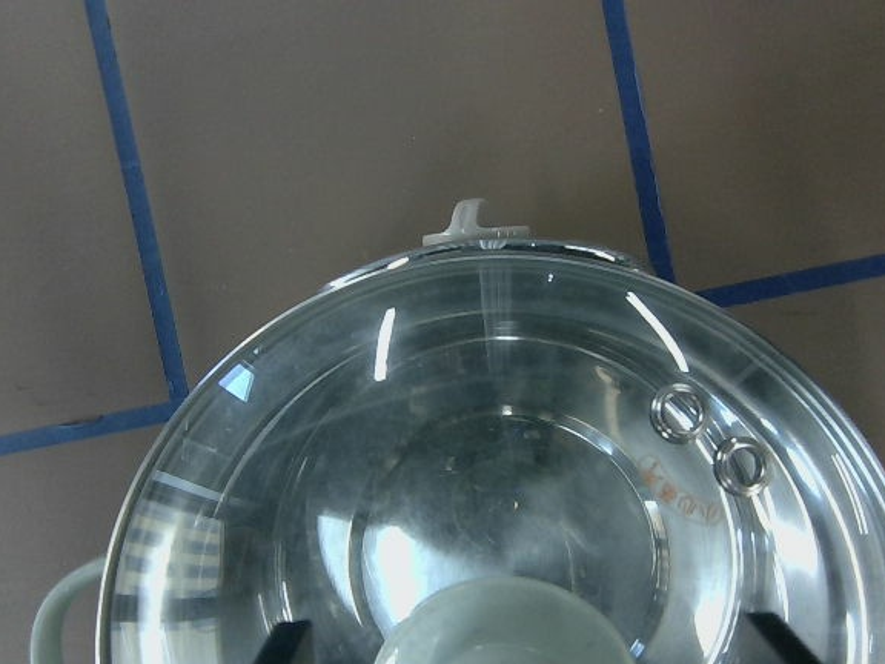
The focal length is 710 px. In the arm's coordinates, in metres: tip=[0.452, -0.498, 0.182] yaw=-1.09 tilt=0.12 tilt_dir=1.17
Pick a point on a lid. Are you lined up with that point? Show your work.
Lid: pixel (483, 408)
Going straight down, the gripper lands at: (521, 608)
Gap right in the image ≈ -0.016 m
Gap up in the image ≈ 0.043 m
Image right, in the arm's axes = (cos(yaw), sin(yaw)) = (cos(-1.09), sin(-1.09)) = (0.462, -0.887)
Image up, in the arm's axes = (-sin(yaw), cos(yaw)) = (0.887, 0.462)
Move = gap right × image right + gap up × image up = -0.016 × (0.462, -0.887) + 0.043 × (0.887, 0.462) = (0.031, 0.034) m
New position = tip + move = (0.452, -0.498) + (0.031, 0.034) = (0.483, -0.464) m
Distance to move = √(0.031² + 0.034²) = 0.046 m
Lined up (within 0.02 m)? 0.046 ≥ 0.02, so no
